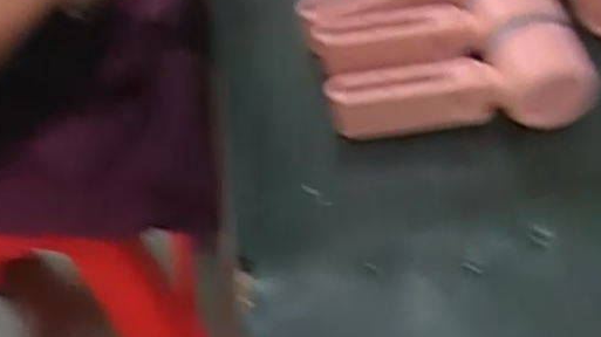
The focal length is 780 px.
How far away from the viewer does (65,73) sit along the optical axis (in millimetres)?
689

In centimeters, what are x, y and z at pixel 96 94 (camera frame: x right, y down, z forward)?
(-18.4, -6.7, 72.1)

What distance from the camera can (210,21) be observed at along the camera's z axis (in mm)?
590

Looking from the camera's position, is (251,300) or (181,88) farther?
(181,88)

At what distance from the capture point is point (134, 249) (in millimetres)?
898

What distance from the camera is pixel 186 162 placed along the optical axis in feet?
2.707

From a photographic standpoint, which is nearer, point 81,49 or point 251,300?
point 251,300

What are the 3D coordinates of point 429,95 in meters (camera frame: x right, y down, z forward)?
(0.082, -0.046, 0.489)

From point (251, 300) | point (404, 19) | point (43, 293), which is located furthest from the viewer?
point (43, 293)

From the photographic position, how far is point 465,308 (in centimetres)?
48.4

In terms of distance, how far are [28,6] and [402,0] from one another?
0.904 ft

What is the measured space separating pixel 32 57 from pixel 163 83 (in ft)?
0.432

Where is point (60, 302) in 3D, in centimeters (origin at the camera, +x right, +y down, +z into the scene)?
(-41.0, 23.0, 135.9)

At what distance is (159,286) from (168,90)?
0.285 metres

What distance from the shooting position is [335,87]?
511 mm

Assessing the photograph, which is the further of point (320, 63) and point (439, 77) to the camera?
point (320, 63)

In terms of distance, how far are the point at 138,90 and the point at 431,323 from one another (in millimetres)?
397

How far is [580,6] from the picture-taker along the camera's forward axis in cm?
53.8

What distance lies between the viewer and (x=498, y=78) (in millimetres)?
498

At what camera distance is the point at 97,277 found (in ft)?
3.022

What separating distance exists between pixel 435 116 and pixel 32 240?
541 millimetres

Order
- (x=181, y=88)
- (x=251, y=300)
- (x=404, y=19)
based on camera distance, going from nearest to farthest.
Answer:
1. (x=251, y=300)
2. (x=404, y=19)
3. (x=181, y=88)

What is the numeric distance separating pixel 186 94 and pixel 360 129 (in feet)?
0.963
